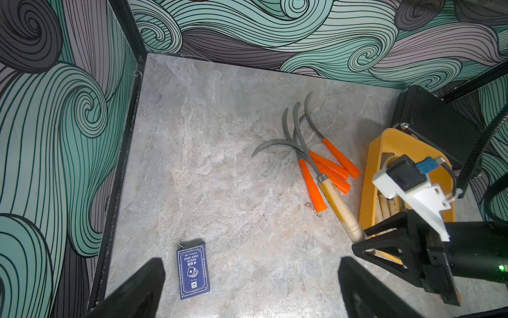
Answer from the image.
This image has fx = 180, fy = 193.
Camera distance of the wooden-handled sickle at x=334, y=202? [cm] A rough figure will do. Format: JSON -> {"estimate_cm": 28}
Identify whether the wooden-handled sickle at x=334, y=202 is left or right of the gripper in the image. Format: JSON -> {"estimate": "right"}
